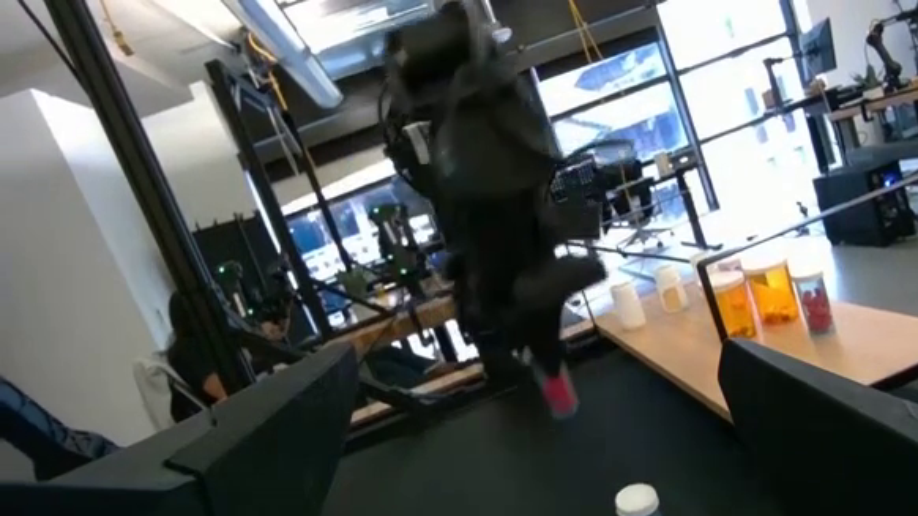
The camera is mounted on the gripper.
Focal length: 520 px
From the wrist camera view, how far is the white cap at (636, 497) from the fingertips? Looks like 26.0 centimeters.
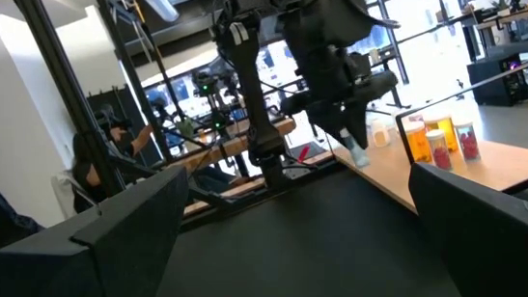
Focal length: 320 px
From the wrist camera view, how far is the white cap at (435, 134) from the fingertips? Looks like 44.3 centimeters.
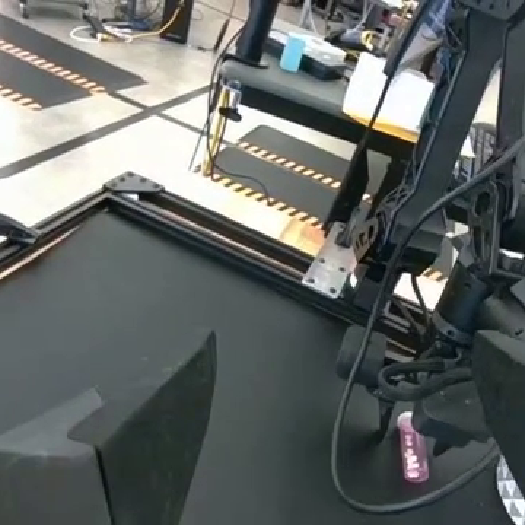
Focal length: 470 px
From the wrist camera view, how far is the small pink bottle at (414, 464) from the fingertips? Looks like 39.7 centimeters.
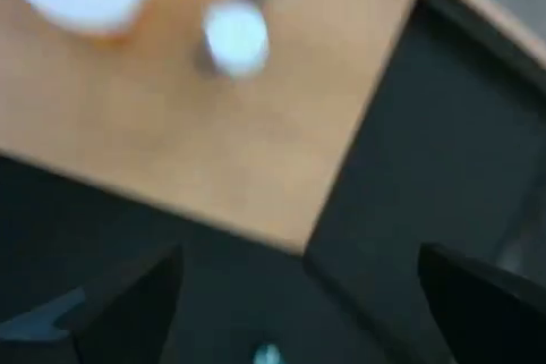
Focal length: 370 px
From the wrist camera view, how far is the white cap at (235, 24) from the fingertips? Looks like 10.3 centimeters.
